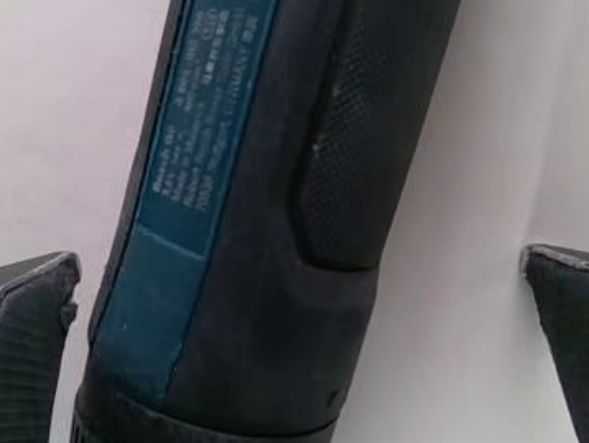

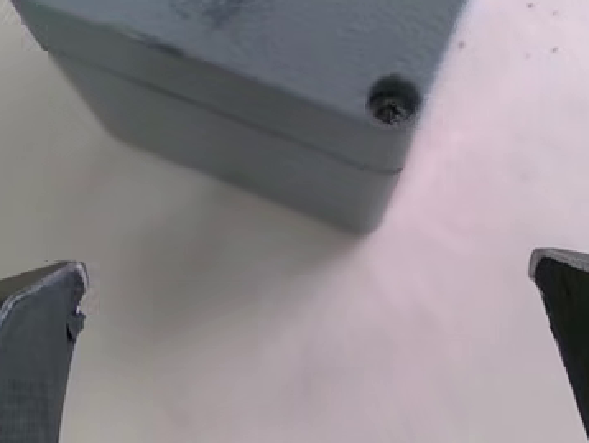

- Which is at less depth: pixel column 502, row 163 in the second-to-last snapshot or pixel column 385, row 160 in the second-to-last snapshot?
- pixel column 385, row 160 in the second-to-last snapshot
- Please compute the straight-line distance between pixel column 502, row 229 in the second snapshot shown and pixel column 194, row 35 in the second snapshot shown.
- 8.0 centimetres
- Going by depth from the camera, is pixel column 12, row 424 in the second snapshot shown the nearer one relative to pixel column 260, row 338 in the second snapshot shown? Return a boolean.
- true
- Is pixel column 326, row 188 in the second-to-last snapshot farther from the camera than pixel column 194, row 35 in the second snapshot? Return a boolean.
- false
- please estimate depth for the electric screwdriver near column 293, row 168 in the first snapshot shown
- 7.8 centimetres
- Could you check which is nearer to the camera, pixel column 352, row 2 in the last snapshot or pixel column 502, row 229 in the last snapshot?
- pixel column 352, row 2 in the last snapshot
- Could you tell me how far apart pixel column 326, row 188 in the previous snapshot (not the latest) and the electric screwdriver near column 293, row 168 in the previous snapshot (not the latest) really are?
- 0.5 centimetres
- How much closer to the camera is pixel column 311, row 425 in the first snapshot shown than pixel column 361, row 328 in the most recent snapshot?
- 4.8 centimetres
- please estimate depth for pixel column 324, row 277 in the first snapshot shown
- 8.3 centimetres
